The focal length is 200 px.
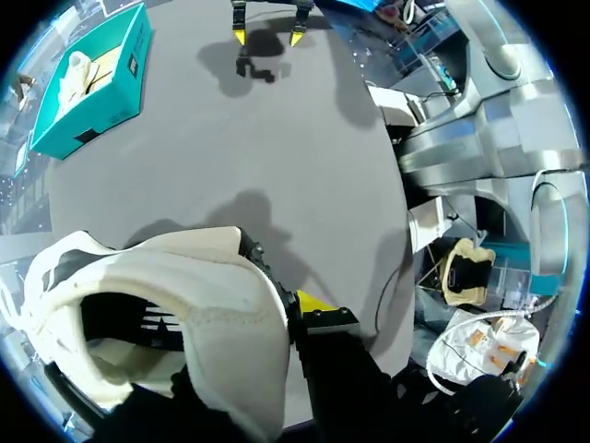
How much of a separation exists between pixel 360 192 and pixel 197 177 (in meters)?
0.36

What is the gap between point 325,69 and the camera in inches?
16.13

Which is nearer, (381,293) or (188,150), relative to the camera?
(188,150)

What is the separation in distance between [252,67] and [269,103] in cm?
12.1

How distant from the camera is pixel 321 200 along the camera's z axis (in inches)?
16.02

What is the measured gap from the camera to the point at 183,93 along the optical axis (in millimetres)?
319

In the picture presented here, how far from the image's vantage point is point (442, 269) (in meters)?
1.32

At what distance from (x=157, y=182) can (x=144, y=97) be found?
22.6 centimetres

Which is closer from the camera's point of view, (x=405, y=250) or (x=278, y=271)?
(x=278, y=271)

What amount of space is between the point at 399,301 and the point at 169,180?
66.7 centimetres

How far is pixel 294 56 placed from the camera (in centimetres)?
38.5

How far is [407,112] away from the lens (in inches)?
30.75

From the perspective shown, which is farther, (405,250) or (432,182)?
(432,182)

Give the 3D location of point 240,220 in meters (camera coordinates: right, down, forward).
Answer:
(-0.092, -0.001, 0.363)

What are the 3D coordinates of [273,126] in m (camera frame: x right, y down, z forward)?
(-0.032, -0.197, 0.377)

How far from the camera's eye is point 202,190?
13.47 inches

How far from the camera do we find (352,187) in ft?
1.40

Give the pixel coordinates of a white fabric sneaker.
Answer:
(212, 277)
